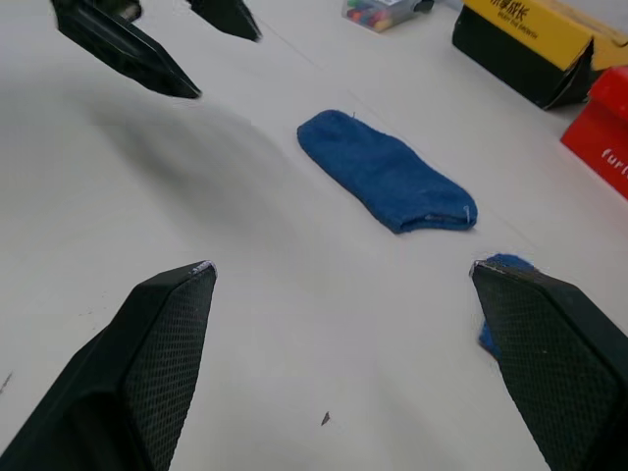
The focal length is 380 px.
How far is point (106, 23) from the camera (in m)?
0.203
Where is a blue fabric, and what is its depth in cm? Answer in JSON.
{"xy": [408, 196], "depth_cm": 31.5}
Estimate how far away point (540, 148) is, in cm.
44.1
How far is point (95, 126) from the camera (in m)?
0.300
